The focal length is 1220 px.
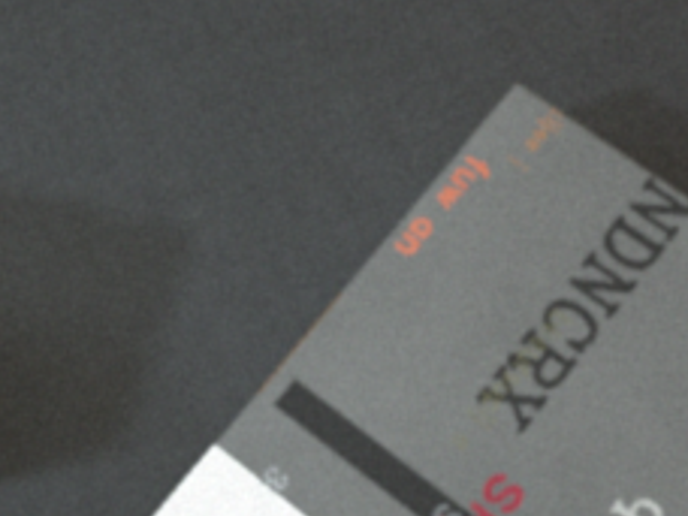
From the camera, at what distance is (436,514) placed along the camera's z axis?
22.0cm

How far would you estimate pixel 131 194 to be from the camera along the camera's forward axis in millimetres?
266

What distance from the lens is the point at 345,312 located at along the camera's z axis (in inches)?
9.22

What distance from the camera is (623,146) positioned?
272 millimetres

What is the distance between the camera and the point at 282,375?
0.229 meters

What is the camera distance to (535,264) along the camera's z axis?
0.782 ft
